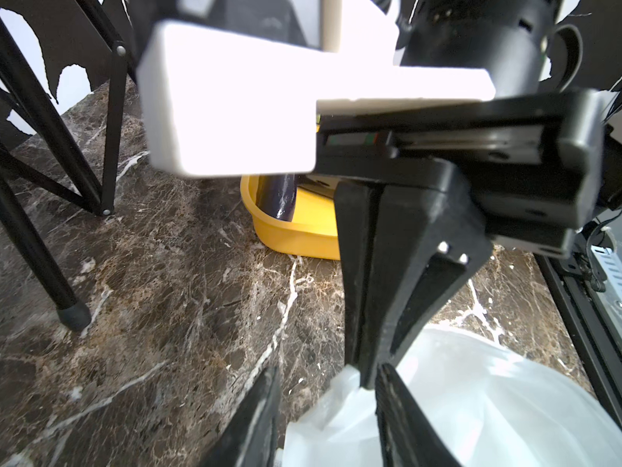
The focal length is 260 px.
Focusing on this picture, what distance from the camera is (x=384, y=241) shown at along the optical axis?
87mm

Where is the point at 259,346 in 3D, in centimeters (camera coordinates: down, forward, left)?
(9.9, 25.2, 4.8)

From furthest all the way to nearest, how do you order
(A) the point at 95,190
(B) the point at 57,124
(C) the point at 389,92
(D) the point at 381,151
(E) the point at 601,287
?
(E) the point at 601,287, (A) the point at 95,190, (B) the point at 57,124, (D) the point at 381,151, (C) the point at 389,92

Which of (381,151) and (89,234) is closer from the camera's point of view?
(381,151)

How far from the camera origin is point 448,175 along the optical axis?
0.073 m

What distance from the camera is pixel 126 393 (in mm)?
221

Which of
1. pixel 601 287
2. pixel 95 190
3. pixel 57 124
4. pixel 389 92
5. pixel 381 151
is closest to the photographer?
pixel 389 92

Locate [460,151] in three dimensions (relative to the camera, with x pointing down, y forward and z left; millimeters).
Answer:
(-23, 77, -46)

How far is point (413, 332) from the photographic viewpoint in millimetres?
108

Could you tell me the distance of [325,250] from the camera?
0.282m

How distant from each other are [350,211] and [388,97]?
0.044m

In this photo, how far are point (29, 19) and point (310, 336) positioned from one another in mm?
528

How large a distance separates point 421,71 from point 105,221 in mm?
356

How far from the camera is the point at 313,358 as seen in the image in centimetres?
25.2

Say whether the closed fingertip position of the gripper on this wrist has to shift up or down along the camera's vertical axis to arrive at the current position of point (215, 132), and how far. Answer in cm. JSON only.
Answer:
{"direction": "up", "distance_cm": 6.4}

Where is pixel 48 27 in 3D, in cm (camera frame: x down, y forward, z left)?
(-27.3, 37.8, 36.9)

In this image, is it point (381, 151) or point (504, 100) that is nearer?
point (504, 100)

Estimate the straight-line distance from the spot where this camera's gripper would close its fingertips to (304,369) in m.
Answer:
0.164

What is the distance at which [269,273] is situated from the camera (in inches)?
11.65

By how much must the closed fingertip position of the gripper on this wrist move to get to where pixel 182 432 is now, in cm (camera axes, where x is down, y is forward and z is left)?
(9.6, 11.4, 10.4)

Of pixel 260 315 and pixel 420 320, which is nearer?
pixel 420 320

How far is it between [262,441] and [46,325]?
0.274 m

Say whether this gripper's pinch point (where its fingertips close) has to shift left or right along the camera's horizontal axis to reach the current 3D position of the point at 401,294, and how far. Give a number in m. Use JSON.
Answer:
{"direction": "right", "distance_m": 0.026}

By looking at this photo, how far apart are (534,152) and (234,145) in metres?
0.074

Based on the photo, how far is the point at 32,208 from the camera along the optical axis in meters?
0.304

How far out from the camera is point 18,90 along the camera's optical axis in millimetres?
199

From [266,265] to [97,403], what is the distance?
0.170 m
